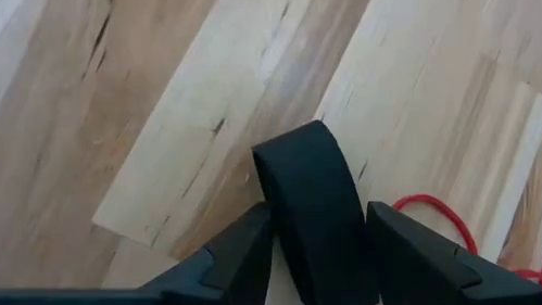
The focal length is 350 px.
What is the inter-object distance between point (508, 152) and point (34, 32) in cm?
15.8

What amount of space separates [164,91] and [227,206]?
0.125 ft

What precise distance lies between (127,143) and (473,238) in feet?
0.392

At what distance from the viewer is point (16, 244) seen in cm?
9.5

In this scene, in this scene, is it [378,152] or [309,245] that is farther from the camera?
[378,152]

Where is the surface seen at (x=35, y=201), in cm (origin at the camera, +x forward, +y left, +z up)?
(9.6, 6.2, -1.3)

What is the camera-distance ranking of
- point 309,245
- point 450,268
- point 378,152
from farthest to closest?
point 378,152, point 309,245, point 450,268

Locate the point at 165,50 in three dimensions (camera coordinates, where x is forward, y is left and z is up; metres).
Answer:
(0.104, 0.030, 0.030)

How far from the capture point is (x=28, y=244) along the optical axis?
3.75 inches

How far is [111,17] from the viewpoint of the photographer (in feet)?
0.334

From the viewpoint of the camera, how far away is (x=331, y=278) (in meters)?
0.095

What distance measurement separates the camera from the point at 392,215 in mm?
92

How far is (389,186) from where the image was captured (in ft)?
0.381

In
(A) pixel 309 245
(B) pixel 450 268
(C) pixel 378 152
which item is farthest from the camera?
(C) pixel 378 152

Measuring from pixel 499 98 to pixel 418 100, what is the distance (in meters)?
0.035

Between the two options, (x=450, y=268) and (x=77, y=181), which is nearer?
(x=450, y=268)

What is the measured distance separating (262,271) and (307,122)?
0.049 m

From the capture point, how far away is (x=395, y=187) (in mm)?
117

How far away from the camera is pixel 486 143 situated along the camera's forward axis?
0.408ft

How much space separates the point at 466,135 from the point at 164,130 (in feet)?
0.339

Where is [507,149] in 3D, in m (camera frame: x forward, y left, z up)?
(0.126, -0.089, 0.001)

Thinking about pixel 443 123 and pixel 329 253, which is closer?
pixel 329 253

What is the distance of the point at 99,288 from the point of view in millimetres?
98
